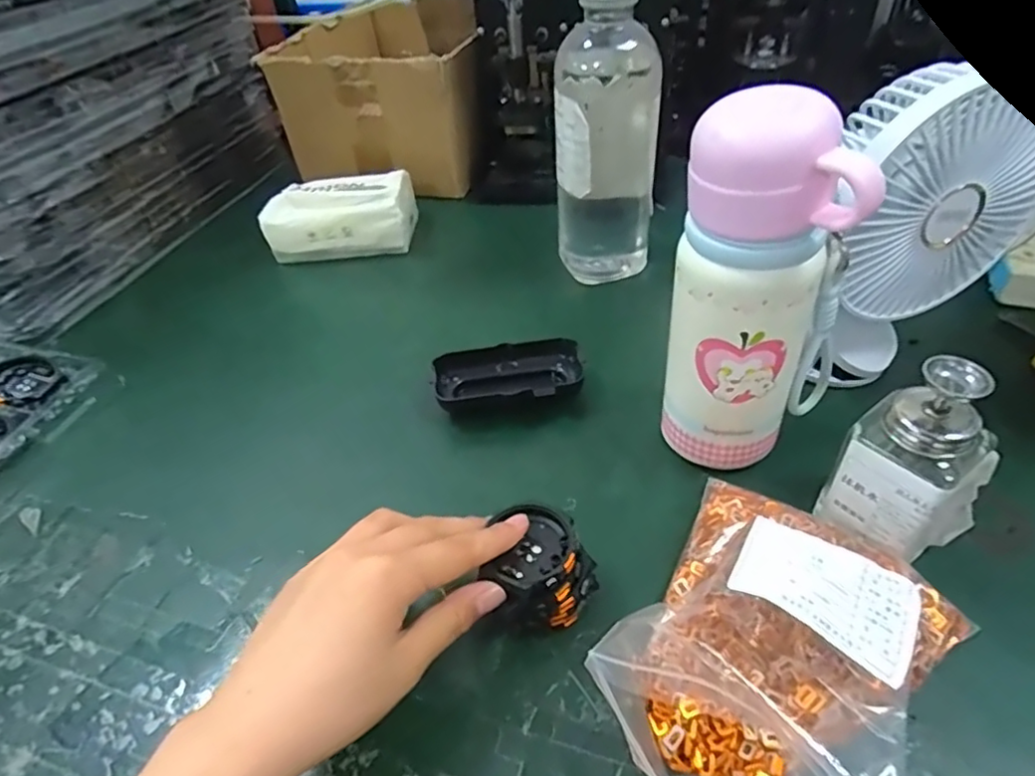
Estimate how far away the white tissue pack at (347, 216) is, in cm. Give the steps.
Opposite edges: (259, 227), (418, 208)
Physical size ≈ 16.6 cm
Size in the image = √((418 - 259)² + (227 - 208)²) = 160 px
Focal length ≈ 600 px
Distance from the camera = focal length · physical size / size in the image = 600 · 16.6 / 160 = 62.2 cm
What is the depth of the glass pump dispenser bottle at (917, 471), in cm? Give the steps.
Opposite edges: (972, 360), (880, 544)
Physical size ≈ 10.6 cm
Size in the image = √((972 - 880)² + (544 - 360)²) = 206 px
Distance from the camera = focal length · physical size / size in the image = 600 · 10.6 / 206 = 30.9 cm
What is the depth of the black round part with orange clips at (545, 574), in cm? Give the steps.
Opposite edges: (535, 503), (536, 630)
Physical size ≈ 6.7 cm
Size in the image = √((536 - 535)² + (630 - 503)²) = 127 px
Distance from the camera = focal length · physical size / size in the image = 600 · 6.7 / 127 = 31.7 cm
